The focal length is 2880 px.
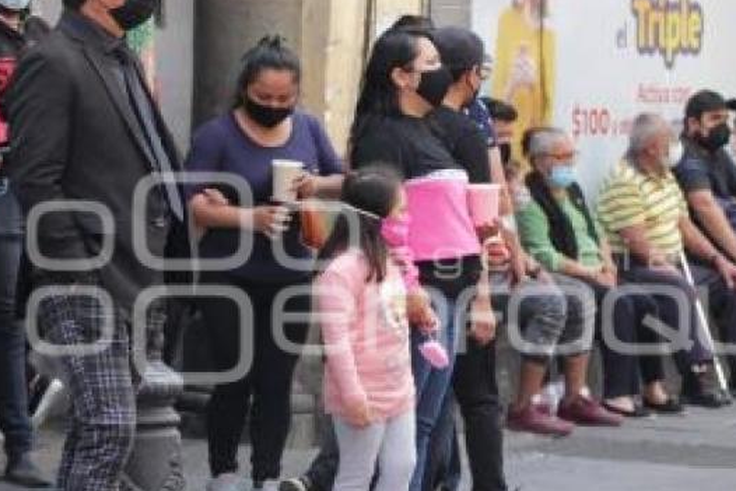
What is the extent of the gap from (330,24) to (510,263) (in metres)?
1.53

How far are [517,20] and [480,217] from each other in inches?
181

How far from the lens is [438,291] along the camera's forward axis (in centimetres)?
1058

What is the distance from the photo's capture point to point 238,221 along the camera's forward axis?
11.2 metres

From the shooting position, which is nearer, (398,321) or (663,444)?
(398,321)

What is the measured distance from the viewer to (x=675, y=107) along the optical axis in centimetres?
1664

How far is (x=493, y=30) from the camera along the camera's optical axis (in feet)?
49.3

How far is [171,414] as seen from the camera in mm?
8937

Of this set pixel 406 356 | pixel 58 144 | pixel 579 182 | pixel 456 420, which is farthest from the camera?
pixel 579 182

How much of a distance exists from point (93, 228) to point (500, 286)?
5.63 meters

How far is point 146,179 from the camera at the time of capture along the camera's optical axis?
28.6ft

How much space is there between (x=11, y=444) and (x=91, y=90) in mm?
3589

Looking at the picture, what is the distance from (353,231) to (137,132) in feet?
5.03

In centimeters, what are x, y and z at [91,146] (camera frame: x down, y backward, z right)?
(-30, -865, -83)

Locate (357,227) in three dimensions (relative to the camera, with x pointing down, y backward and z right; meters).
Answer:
(-0.06, -10.09, -0.04)

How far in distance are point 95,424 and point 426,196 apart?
2.43 m

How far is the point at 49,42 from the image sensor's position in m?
8.71

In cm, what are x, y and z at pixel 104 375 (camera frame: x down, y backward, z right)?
(38, -849, -78)

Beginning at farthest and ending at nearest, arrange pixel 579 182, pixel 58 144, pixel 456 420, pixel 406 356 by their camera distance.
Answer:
pixel 579 182 > pixel 456 420 > pixel 406 356 > pixel 58 144

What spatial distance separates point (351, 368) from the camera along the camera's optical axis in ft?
32.5

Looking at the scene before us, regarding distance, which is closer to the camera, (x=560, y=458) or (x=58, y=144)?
(x=58, y=144)

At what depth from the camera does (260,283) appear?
11384mm

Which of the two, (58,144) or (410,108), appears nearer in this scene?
(58,144)
